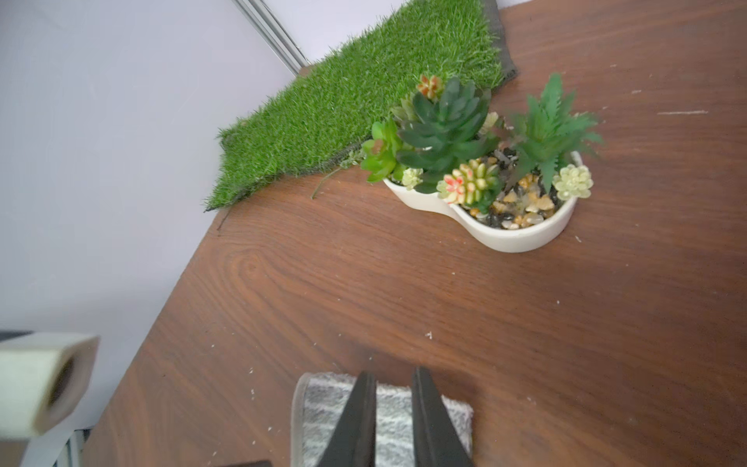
Along the direction of approach, how far does the white succulent planter lie ahead of the tips? Measure in centimeters. Digits only.
8.5
Please state the horizontal and vertical adjustment that aligns the gripper's axis with the white succulent planter. Measure in centimeters. Digits only. Count right and up as positive.
8.7, 1.0
